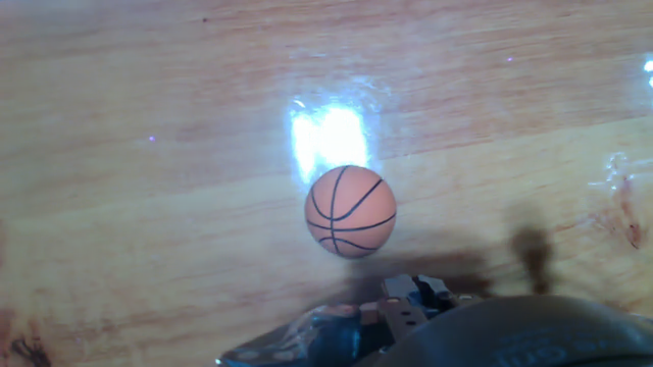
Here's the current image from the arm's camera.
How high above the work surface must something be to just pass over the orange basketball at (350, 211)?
Its top is 5.8 centimetres up.

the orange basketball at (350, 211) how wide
5.7 centimetres, roughly.

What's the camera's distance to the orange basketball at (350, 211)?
Estimated at 27.7 centimetres.

